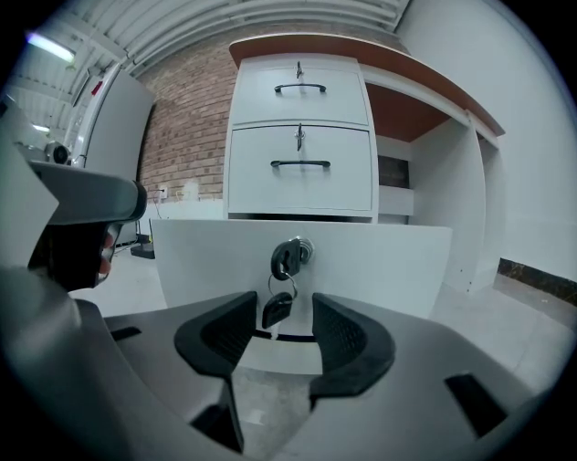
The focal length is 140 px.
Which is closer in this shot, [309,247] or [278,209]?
[309,247]

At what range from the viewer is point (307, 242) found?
3.94 inches

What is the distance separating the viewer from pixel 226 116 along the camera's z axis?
2.458ft

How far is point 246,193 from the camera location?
0.270m

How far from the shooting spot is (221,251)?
4.17 inches

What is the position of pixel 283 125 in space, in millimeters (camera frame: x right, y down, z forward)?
(-10, -221, 246)

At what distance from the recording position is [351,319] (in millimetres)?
58

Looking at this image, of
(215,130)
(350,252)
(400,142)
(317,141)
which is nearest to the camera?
(350,252)

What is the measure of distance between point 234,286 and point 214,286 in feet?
0.068

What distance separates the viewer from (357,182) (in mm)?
253

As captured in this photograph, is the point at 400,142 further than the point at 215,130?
No

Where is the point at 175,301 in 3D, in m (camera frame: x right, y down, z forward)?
(-0.124, 0.080, 0.116)

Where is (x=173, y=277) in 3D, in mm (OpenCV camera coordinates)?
(-120, 50, 114)

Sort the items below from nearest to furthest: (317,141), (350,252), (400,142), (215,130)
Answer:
1. (350,252)
2. (317,141)
3. (400,142)
4. (215,130)

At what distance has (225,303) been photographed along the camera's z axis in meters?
0.075

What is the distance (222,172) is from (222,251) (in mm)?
890

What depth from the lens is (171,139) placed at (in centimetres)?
79.0

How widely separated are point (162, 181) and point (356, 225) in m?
1.368

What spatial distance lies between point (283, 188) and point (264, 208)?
0.056m

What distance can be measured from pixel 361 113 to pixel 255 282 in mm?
373

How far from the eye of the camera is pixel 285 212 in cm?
26.9

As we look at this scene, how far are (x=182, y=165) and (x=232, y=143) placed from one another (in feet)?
3.030

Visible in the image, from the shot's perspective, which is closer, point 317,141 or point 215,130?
point 317,141
